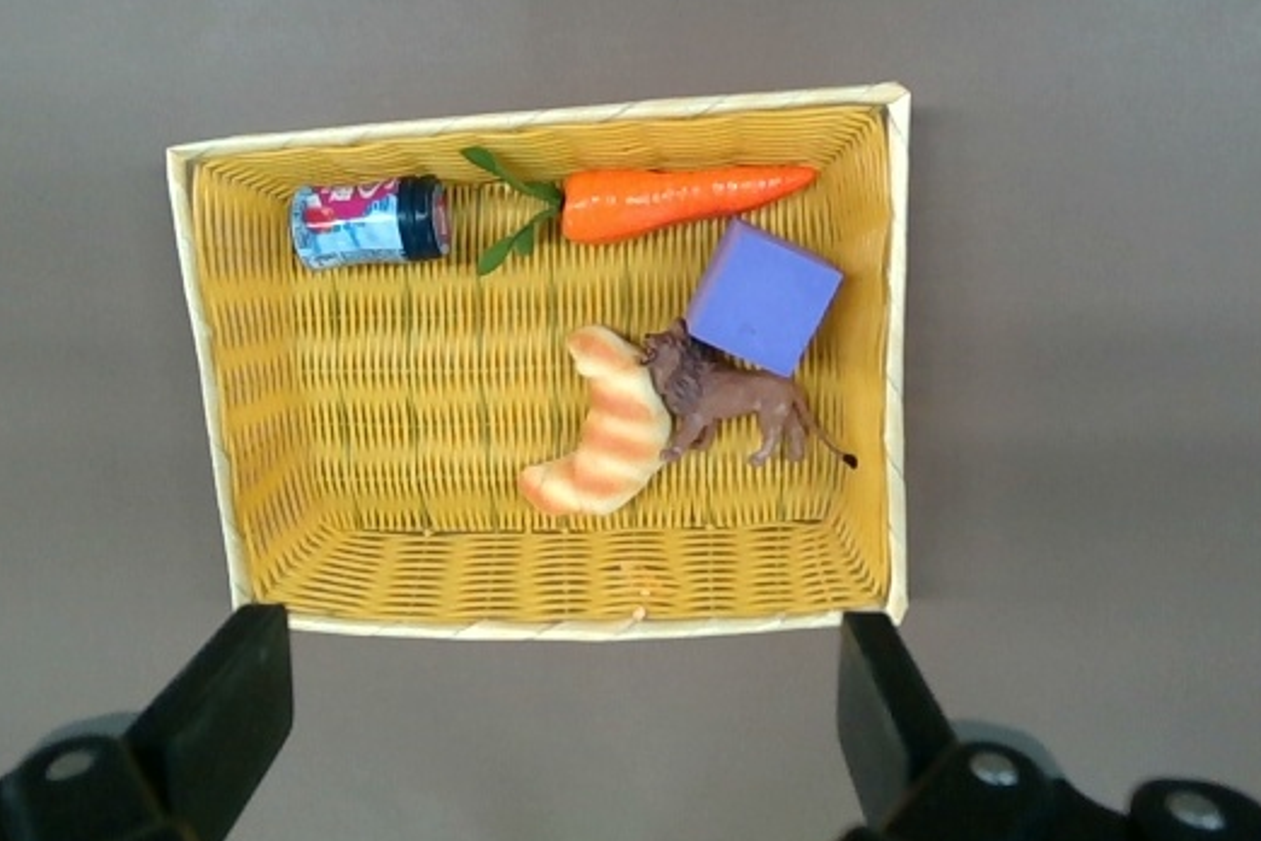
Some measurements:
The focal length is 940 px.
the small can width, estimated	4 cm.
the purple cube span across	7 cm.
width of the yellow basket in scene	38 cm.
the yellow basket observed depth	58 cm.
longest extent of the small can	9 cm.
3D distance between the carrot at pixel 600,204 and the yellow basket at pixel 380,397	19 cm.
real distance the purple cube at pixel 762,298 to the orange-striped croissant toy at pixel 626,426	11 cm.
